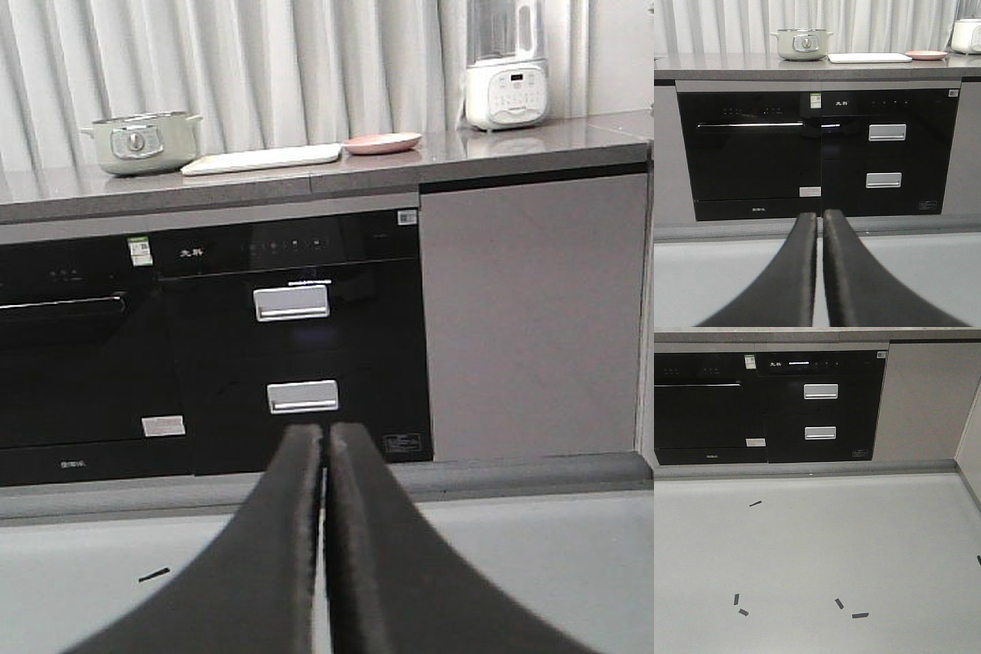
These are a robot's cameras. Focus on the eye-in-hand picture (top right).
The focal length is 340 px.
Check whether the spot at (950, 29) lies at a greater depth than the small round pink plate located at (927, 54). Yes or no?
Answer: Yes
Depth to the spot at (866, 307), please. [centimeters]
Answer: 6.5 centimeters
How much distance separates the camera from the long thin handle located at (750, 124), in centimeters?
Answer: 142.2 centimeters
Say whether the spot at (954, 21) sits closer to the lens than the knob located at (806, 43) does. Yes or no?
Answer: No
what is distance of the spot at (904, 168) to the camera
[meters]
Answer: 1.565 meters
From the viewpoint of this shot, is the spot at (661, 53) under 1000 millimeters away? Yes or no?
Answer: No
